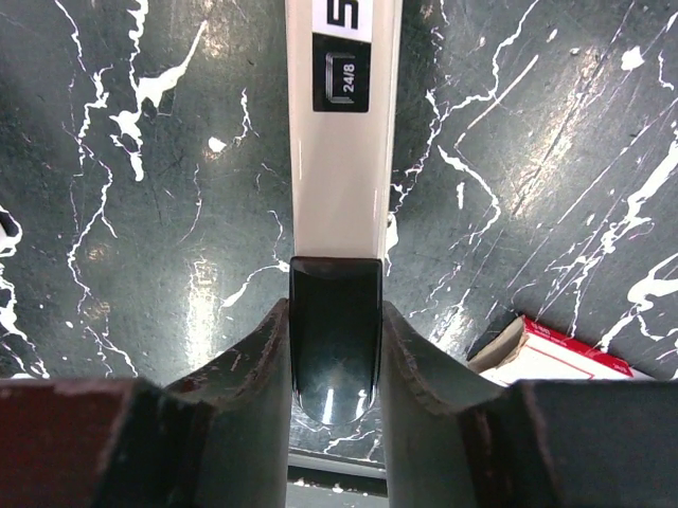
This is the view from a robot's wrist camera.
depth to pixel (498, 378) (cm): 20.0
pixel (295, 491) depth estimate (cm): 30.4
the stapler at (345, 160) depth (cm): 11.8
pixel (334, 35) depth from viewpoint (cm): 10.4
